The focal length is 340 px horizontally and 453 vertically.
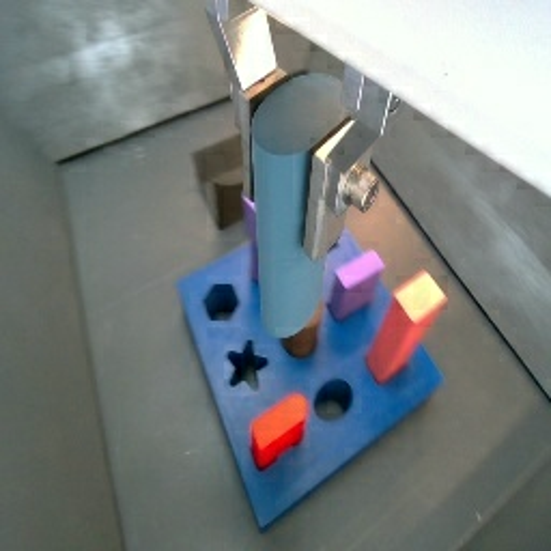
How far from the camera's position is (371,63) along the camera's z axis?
0.074m

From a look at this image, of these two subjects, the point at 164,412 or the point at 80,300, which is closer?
the point at 164,412

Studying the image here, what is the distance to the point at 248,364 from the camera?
406 millimetres

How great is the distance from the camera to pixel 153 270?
0.483 meters

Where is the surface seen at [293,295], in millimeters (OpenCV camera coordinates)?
(12, 7, 168)

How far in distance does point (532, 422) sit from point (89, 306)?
22.41 inches

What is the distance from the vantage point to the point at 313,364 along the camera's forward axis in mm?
372

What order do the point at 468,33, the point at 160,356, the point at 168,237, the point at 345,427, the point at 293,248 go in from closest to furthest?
1. the point at 468,33
2. the point at 293,248
3. the point at 345,427
4. the point at 160,356
5. the point at 168,237

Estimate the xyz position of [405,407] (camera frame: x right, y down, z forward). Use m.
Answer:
(0.144, 0.103, 0.353)

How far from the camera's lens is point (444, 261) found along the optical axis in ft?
1.646

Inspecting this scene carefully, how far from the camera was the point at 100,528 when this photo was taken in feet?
1.062

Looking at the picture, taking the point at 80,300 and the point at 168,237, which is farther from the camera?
the point at 168,237

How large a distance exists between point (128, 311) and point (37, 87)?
33.5cm

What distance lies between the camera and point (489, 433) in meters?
0.391

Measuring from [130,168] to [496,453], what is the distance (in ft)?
1.991

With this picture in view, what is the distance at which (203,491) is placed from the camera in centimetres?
35.8

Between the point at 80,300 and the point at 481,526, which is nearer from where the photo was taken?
the point at 481,526

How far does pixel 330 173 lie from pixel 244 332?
0.953ft

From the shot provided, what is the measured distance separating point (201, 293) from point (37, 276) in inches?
8.23

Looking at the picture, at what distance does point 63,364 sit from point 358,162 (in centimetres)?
39.7

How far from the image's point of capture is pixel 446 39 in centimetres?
6.5

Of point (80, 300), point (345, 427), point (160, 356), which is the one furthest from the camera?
point (80, 300)

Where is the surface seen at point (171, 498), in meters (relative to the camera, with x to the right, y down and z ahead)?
(-0.104, 0.175, 0.355)
